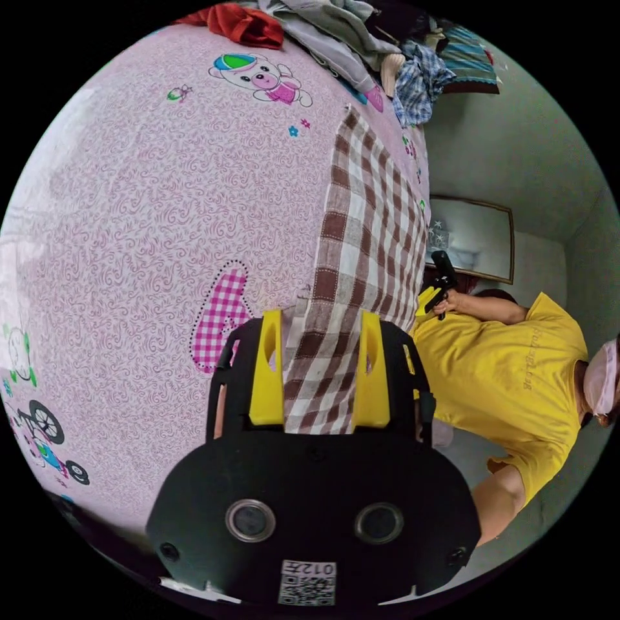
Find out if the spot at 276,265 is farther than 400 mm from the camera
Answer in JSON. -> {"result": false}
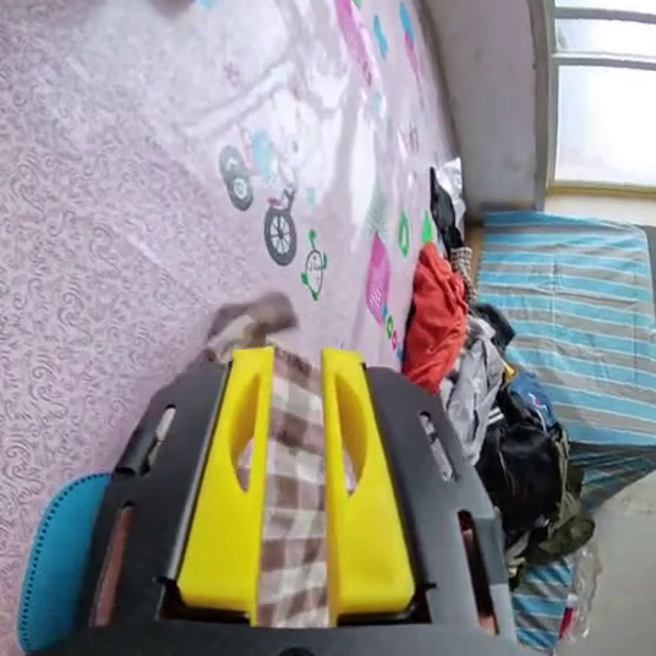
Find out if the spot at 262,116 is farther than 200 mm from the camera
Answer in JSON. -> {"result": true}
